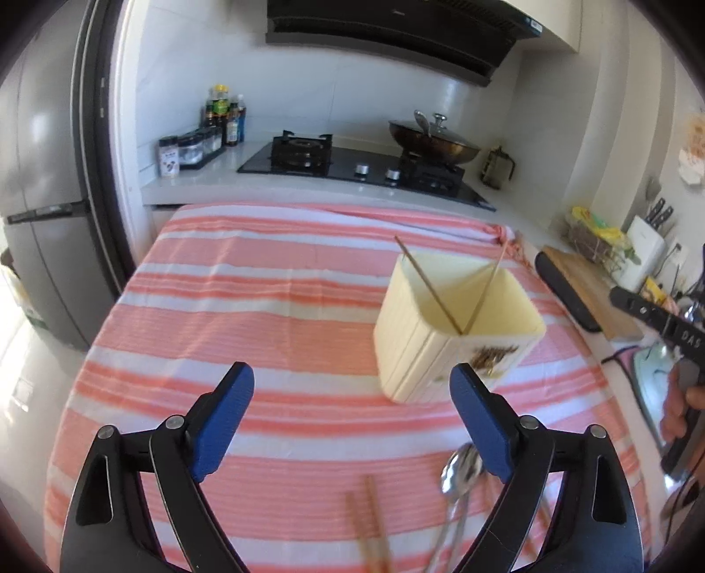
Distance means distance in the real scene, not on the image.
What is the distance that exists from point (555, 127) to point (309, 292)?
1045 millimetres

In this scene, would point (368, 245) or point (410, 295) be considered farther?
point (368, 245)

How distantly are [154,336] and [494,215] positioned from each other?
0.846 meters

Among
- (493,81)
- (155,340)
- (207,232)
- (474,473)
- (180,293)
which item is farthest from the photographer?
(493,81)

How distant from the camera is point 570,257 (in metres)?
0.559

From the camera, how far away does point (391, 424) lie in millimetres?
269

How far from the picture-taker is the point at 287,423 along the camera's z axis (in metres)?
0.251

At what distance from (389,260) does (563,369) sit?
0.386m

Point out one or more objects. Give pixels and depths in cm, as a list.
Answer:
- chopsticks [376,524]: 18.3 cm

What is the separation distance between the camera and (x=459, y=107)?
912 millimetres

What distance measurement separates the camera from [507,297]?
300mm

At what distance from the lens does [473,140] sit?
3.294 ft

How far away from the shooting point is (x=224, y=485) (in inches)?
7.33

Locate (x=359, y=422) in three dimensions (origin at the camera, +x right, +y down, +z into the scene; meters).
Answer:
(0.010, 0.138, 0.266)

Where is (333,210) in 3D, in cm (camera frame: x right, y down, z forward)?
(-3.5, -17.9, 57.6)

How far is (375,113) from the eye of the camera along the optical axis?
3.088 ft

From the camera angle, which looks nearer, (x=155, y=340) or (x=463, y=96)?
(x=155, y=340)

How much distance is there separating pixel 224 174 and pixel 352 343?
54.7 cm
